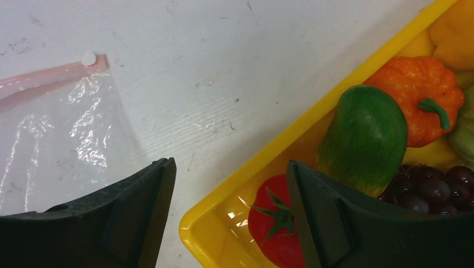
### Passing an item from the spot of the yellow bell pepper at (451, 29) to the spot of the tomato at (272, 227), which image direction does it move: right or left?
[A] right
[B] left
[B] left

### For someone facing the camera, would it be right to tell them the yellow bell pepper at (451, 29) is on their right compared to the tomato at (272, 227)?
[A] yes
[B] no
[B] no

